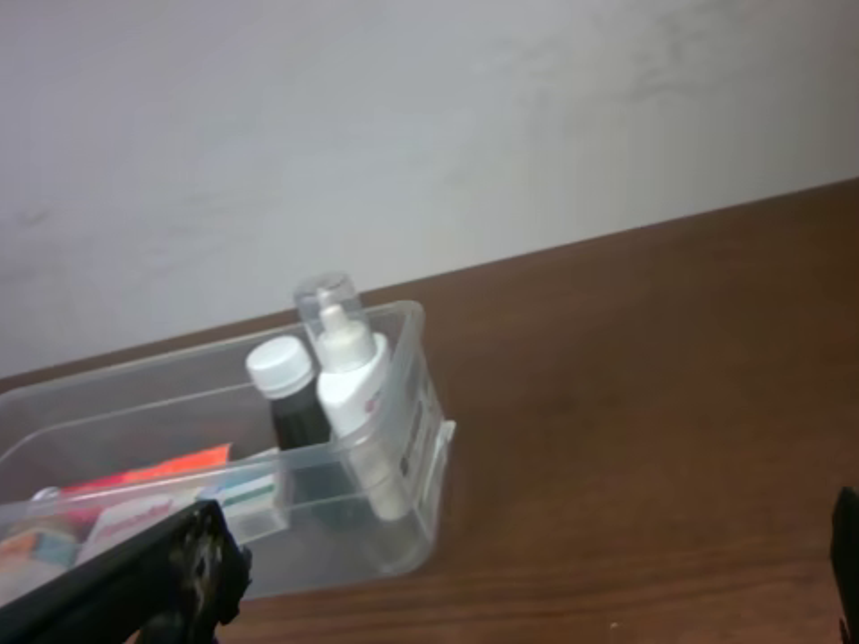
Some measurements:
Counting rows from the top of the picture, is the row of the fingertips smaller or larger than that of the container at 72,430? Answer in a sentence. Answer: The row number is larger for the fingertips.
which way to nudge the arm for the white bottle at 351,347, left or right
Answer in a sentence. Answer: The lateral correction needed for the white bottle at 351,347 is to the left.
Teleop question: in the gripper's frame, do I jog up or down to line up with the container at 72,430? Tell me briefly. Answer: The gripper should go down.
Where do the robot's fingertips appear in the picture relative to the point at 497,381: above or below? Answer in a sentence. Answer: In the picture, the robot's fingertips are below the point at 497,381.
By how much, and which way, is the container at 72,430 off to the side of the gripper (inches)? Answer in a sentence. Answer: Measured left/right from the fingertips, the container at 72,430 sits 12 in to the left.
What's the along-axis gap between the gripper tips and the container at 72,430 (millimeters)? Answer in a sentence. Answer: The forward distance from the fingertips along the gripper's pointing direction to the container at 72,430 is 268 mm.
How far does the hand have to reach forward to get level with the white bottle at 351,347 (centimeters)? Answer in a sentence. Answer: The fingertips would draw level with the white bottle at 351,347 after a forward move of 19 cm.
